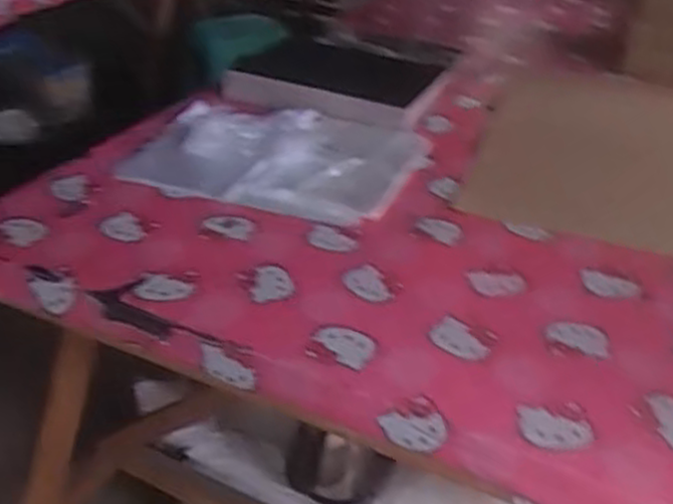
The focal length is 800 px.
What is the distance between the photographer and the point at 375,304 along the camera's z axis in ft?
3.577

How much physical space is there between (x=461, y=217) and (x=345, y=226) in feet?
0.627

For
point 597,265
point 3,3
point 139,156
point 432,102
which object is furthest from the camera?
point 3,3

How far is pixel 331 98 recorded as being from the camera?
61.44 inches

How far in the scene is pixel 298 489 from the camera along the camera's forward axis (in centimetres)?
161.9

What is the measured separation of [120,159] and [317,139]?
0.371m

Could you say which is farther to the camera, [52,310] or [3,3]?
[3,3]

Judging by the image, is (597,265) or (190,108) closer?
(597,265)

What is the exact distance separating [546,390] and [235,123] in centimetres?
80.6

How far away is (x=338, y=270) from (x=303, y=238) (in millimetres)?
74

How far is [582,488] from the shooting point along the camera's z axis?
32.94 inches

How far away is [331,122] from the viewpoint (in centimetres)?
153.9

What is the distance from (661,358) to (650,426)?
0.466 feet

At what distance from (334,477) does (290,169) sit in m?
0.627

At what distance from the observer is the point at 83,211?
4.187ft

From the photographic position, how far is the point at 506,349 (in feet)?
3.318

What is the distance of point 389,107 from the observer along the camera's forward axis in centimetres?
159.2

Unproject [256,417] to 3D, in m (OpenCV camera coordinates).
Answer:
(-0.163, 0.339, 1.639)

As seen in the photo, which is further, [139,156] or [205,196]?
[139,156]

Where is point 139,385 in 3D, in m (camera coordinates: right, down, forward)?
(-0.419, 0.283, 1.698)

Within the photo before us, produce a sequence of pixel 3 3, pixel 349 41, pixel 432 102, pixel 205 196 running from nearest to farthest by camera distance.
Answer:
1. pixel 205 196
2. pixel 432 102
3. pixel 349 41
4. pixel 3 3

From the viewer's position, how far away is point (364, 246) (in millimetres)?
1223

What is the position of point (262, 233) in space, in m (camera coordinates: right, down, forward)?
(-0.112, -0.027, 1.213)
